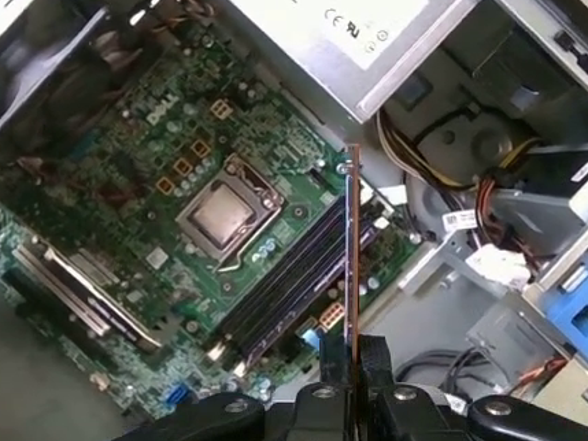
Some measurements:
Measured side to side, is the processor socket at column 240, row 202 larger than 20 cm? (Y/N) N
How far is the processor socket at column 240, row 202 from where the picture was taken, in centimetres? Somewhere near 38 cm.
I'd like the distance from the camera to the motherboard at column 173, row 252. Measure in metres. Approximately 0.39 m.
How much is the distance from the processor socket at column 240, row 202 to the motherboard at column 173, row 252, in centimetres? It's about 6 cm.
